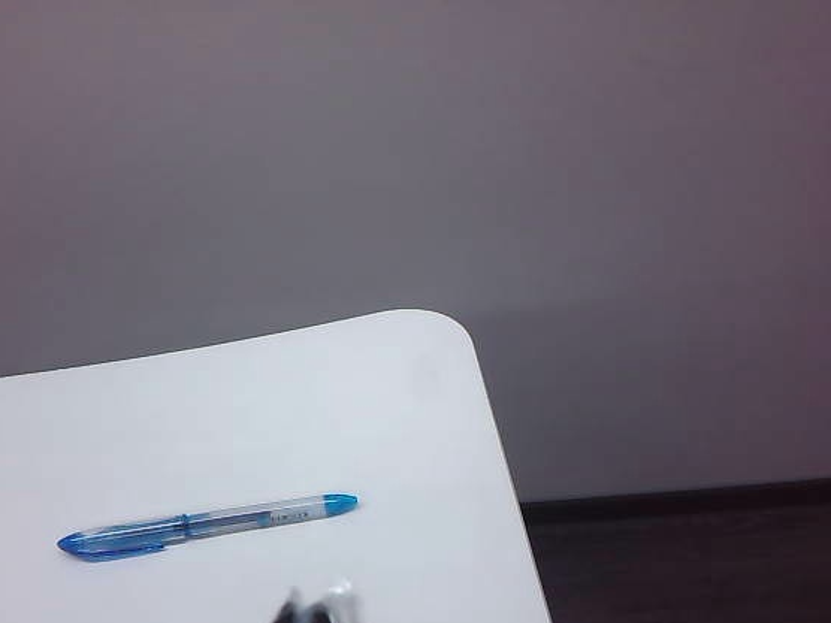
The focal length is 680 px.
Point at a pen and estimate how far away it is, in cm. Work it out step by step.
Position in the image: (148, 537)
Edge pixels: (64, 550), (356, 501)
Apparent size = sqrt((356 - 64)**2 + (550 - 501)**2) = 296 px
Real size ~ 15.3 cm
Depth = focal length * real size / apparent size = 680 * 15.3 / 296 = 35.1 cm
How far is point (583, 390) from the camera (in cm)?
94.4
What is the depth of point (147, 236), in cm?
79.0
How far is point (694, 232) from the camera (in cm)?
79.5
